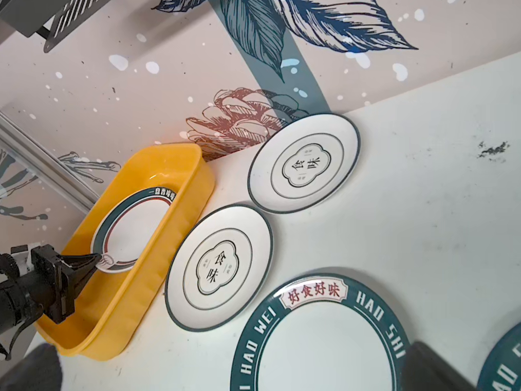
- For someone behind the camera facing the same way, is the shallow yellow plastic bin @ (115, 300) on their left-hand side?
[1] yes
[2] no
- [1]
- If the robot shifts sideways to the camera's left, does it go toward or away from the shallow yellow plastic bin @ (115, 300)?
[1] away from
[2] toward
- [2]
